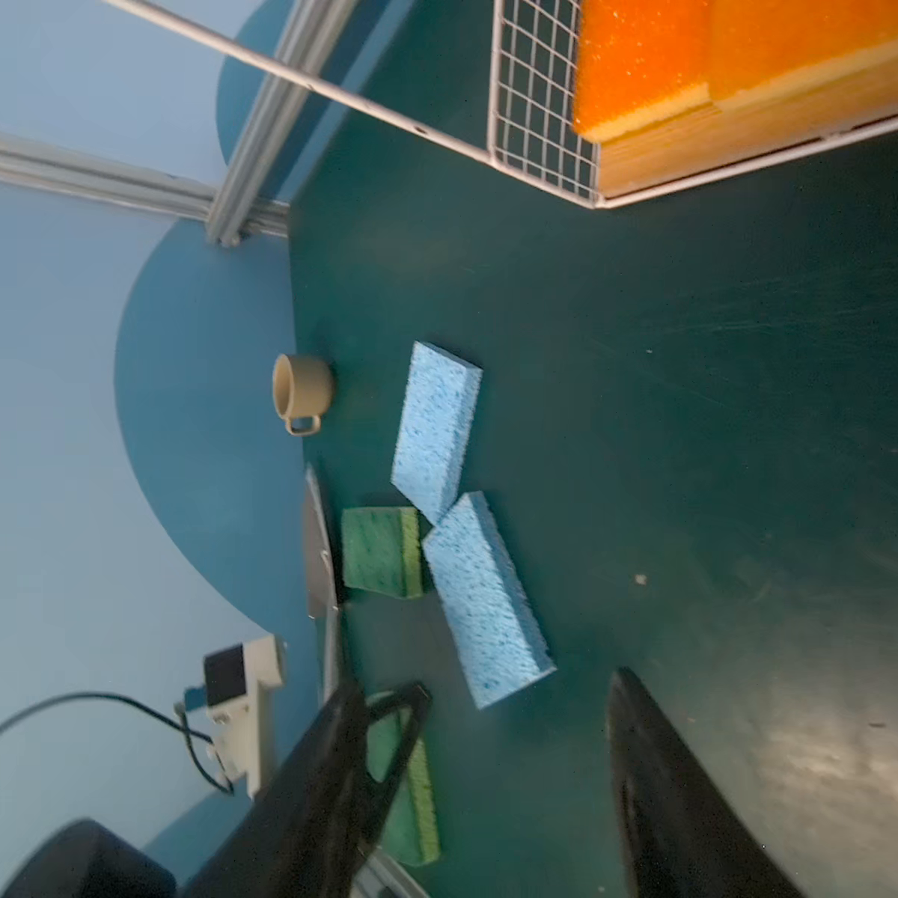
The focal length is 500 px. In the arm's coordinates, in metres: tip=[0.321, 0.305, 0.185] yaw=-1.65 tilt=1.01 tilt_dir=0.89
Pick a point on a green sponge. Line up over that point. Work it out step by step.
Green sponge: pixel (379, 547)
Spot straight below the gripper: (824, 573)
Offset right in the image ~ -0.337 m
Offset up in the image ~ -0.040 m (measured parallel to the ground, though from here the point appears above the landing spot)
Image right, in the arm's axes = (cos(yaw), sin(yaw)) = (cos(-1.65), sin(-1.65)) = (-0.079, -0.997)
Image up, in the arm's axes = (-sin(yaw), cos(yaw)) = (0.997, -0.079)
Move = offset right * image right + offset up * image up = -0.337 * (-0.079, -0.997) + (-0.040) * (0.997, -0.079) = (-0.013, 0.339) m
Target = tip + move = (0.321, 0.305) + (-0.013, 0.339) = (0.308, 0.644) m
Distance to move = sqrt((-0.013)**2 + 0.339**2) = 0.339 m
Lined up already (within 0.02 m)? 0.339 >= 0.02, so no
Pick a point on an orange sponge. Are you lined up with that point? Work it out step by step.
Orange sponge: pixel (644, 39)
Spot straight below the gripper: (824, 573)
Offset right in the image ~ -0.050 m
Offset up in the image ~ 0.214 m
Image right, in the arm's axes = (cos(yaw), sin(yaw)) = (cos(-1.65), sin(-1.65)) = (-0.079, -0.997)
Image up, in the arm's axes = (-sin(yaw), cos(yaw)) = (0.997, -0.079)
Move = offset right * image right + offset up * image up = -0.050 * (-0.079, -0.997) + 0.214 * (0.997, -0.079) = (0.217, 0.033) m
Target = tip + move = (0.321, 0.305) + (0.217, 0.033) = (0.538, 0.338) m
Distance to move = sqrt(0.217**2 + 0.033**2) = 0.219 m
Lined up (within 0.02 m)? 0.219 >= 0.02, so no
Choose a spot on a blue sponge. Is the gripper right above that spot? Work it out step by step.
Blue sponge: pixel (495, 628)
Spot straight below the gripper: (824, 573)
Offset right in the image ~ -0.185 m
Offset up in the image ~ -0.067 m
Image right, in the arm's axes = (cos(yaw), sin(yaw)) = (cos(-1.65), sin(-1.65)) = (-0.079, -0.997)
Image up, in the arm's axes = (-sin(yaw), cos(yaw)) = (0.997, -0.079)
Move = offset right * image right + offset up * image up = -0.185 * (-0.079, -0.997) + (-0.067) * (0.997, -0.079) = (-0.052, 0.190) m
Target = tip + move = (0.321, 0.305) + (-0.052, 0.190) = (0.269, 0.495) m
Distance to move = sqrt((-0.052)**2 + 0.190**2) = 0.197 m
Lined up (within 0.02 m)? 0.197 >= 0.02, so no
